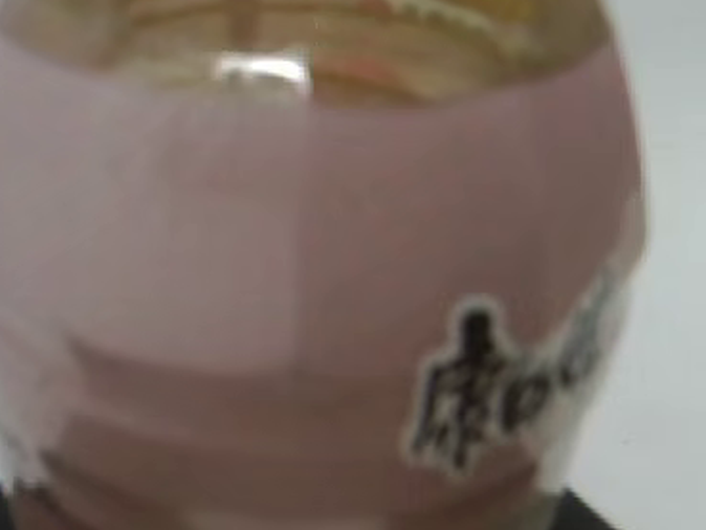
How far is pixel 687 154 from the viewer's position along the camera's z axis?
29.2cm

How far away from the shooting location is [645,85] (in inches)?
12.29

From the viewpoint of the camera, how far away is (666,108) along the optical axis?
0.305m

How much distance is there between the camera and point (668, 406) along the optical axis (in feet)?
0.791

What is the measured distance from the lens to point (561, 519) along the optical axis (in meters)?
0.102

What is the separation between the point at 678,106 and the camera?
30.5 centimetres

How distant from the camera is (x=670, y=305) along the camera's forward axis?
260 mm

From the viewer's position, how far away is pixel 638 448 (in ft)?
0.766

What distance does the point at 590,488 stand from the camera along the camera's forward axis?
0.227 m
